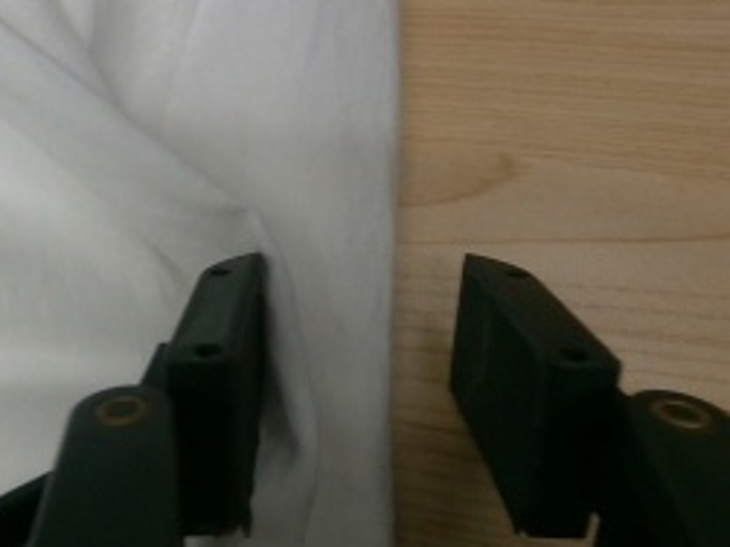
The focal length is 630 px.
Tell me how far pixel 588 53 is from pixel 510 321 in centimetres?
8.9

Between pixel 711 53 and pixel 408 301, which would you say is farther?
pixel 711 53

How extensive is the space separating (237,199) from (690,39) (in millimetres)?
109

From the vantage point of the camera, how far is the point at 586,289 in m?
0.122

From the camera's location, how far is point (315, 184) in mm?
112

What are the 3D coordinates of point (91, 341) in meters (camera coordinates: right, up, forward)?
(-0.044, -0.011, 0.098)

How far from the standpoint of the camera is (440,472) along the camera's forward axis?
10.1 centimetres

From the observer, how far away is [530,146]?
0.438 feet

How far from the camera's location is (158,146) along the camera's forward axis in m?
0.114

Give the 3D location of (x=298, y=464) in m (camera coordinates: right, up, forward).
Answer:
(-0.010, -0.028, 0.091)

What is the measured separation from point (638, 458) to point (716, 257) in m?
0.075

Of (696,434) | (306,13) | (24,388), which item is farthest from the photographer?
(306,13)

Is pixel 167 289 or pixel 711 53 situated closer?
pixel 167 289

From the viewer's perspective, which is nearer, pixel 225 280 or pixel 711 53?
pixel 225 280

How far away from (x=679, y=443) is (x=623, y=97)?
9.4 centimetres

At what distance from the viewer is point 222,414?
0.071 m

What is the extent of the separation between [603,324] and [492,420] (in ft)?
0.150

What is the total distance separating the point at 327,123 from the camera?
0.119 m

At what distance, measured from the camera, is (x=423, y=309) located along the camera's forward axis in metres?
0.105

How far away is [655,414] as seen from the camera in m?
0.071

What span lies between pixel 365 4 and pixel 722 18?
0.272 feet

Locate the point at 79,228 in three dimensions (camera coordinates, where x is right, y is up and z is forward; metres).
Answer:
(-0.051, 0.008, 0.108)

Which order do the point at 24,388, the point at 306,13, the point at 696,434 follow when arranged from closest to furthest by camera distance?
the point at 696,434 < the point at 24,388 < the point at 306,13
